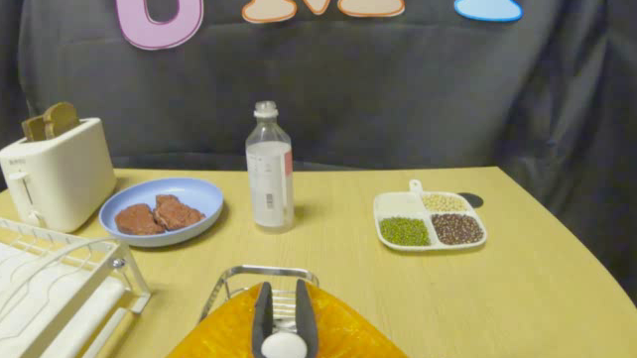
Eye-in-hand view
Question: What's the depth to the table near 537,306? Use a full sentence.
Answer: The estimated depth of the table near 537,306 from the camera is 270 millimeters.

Question: How much extra depth does point 410,107 have over the cream toaster near 57,174? Use a full sentence.
Answer: The depth gap between the cream toaster near 57,174 and the farther point 410,107 is 290 millimeters.

Question: What's the camera depth reading for point 131,222? Use a full sentence.
Answer: The depth of point 131,222 is 427 millimeters.

Question: Find the distance between the white spoon near 282,349 and the cream toaster near 57,174. Use a full sentence.
Answer: The estimated distance from the cream toaster near 57,174 to the white spoon near 282,349 is 470 millimeters.

Question: How much farther off is the blue plate near 161,212 than the white spoon near 282,349? Use a full sentence.
Answer: Along the optical axis, the blue plate near 161,212 is offset behind the white spoon near 282,349 by 365 millimeters.

Question: Who is nearer to the camera, point 62,283 or point 156,199? Use a full sentence.
Answer: Point 62,283 and point 156,199 differ in depth, and the closer of them is point 62,283.

